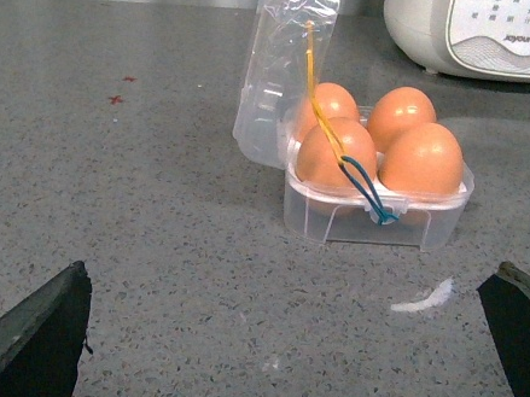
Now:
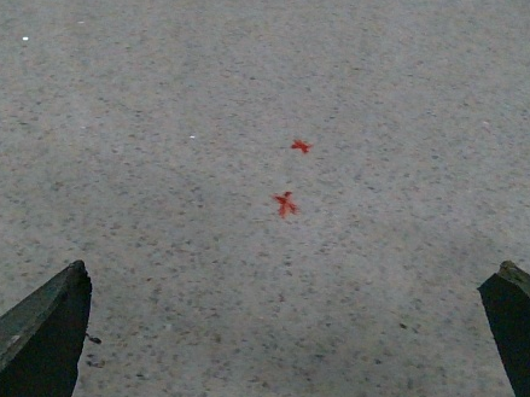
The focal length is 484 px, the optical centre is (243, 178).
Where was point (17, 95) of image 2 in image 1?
out of view
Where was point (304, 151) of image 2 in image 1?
[132, 82]
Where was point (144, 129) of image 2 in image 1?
[19, 81]
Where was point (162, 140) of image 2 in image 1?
[32, 84]
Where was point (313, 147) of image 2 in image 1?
[138, 81]
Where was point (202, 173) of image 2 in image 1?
[60, 94]
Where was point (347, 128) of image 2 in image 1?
[162, 73]
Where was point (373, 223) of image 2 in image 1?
[173, 104]
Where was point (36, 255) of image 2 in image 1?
out of view
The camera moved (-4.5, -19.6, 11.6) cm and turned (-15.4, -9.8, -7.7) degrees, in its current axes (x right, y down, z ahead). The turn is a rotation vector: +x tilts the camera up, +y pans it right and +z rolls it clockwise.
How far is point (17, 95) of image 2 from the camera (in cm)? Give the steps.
Same point in image 1: out of view, so can't triangulate
Depth by eye ~ 32.4 cm
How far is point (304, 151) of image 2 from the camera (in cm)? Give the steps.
Same point in image 1: (132, 82)
Lens distortion: small
With the camera's turn undone = (132, 82) rotated by (15.4, 9.8, 7.7) degrees = (234, -70)
Parallax in y = -70 - 151 = -221 px
Pixels from centre = -70 - 178 = -248 px
Depth = (focal length * move down - pixels from centre * move ahead) / parallax = (484 * (-19.6) - (-248) * 11.6) / (-221) = (-9486.4 - (-2876.8)) / (-221) = -6609.6 / (-221) = 29.9 cm
